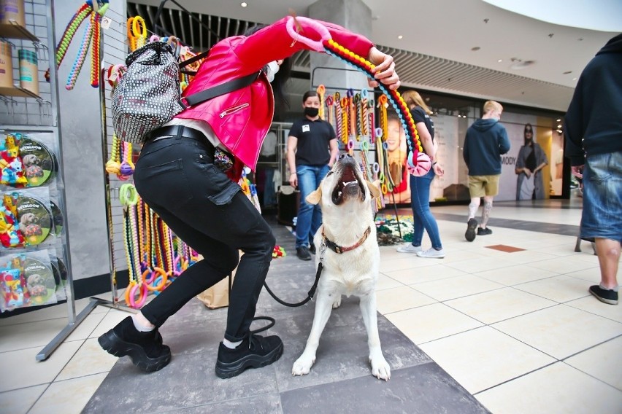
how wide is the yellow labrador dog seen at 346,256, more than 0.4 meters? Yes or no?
No.
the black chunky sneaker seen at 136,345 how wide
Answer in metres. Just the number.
0.12
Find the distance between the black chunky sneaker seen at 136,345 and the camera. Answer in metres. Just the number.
1.31
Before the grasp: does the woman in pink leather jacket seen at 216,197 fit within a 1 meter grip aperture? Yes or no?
Yes.
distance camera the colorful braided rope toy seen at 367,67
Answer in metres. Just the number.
1.01
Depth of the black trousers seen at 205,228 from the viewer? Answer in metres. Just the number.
1.18
